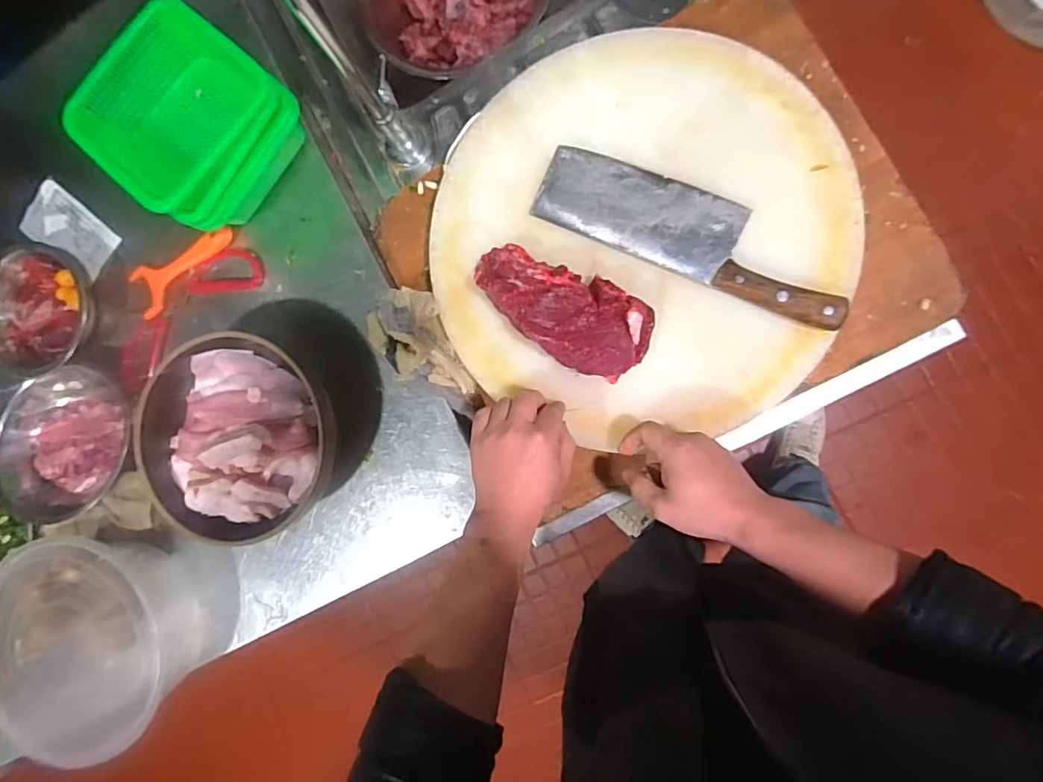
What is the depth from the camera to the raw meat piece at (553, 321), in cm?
52.0
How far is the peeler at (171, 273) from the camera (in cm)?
63.8
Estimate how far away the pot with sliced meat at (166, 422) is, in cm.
58.2
